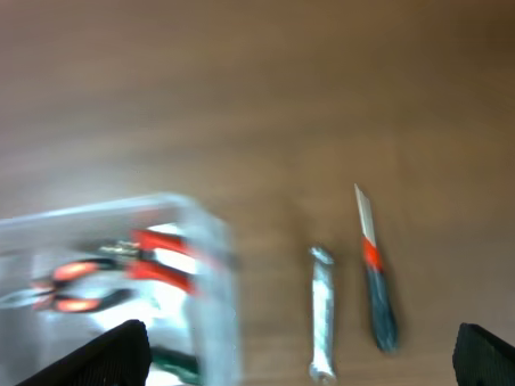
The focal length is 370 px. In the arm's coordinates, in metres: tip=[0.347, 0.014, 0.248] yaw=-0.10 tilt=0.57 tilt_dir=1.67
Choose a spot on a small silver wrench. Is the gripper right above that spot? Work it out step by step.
Small silver wrench: at (323, 285)
Going straight down, the gripper lands at: (337, 275)
Gap right in the image ~ -0.014 m
Gap up in the image ~ -0.009 m
Image right, in the arm's axes = (cos(yaw), sin(yaw)) = (cos(-0.10), sin(-0.10)) = (0.995, -0.100)
Image up, in the arm's axes = (-sin(yaw), cos(yaw)) = (0.100, 0.995)
Move = gap right * image right + gap up * image up = -0.014 * (0.995, -0.100) + (-0.009) * (0.100, 0.995) = (-0.015, -0.008) m
Goal = tip + move = (0.347, 0.014) + (-0.015, -0.008) = (0.332, 0.006) m
Length of the move = sqrt((-0.015)**2 + (-0.008)**2) = 0.017 m
Lined up (within 0.02 m)? 0.017 < 0.02, so yes
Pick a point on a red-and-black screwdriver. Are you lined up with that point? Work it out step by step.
Red-and-black screwdriver: at (381, 309)
Going straight down, the gripper lands at: (337, 275)
Gap right in the image ~ 0.040 m
Gap up in the image ~ -0.030 m
Image right, in the arm's axes = (cos(yaw), sin(yaw)) = (cos(-0.10), sin(-0.10)) = (0.995, -0.100)
Image up, in the arm's axes = (-sin(yaw), cos(yaw)) = (0.100, 0.995)
Move = gap right * image right + gap up * image up = 0.040 * (0.995, -0.100) + (-0.030) * (0.100, 0.995) = (0.037, -0.034) m
Goal = tip + move = (0.347, 0.014) + (0.037, -0.034) = (0.384, -0.020) m
Length of the move = sqrt(0.037**2 + (-0.034)**2) = 0.050 m
Lined up (within 0.02 m)? 0.050 >= 0.02, so no
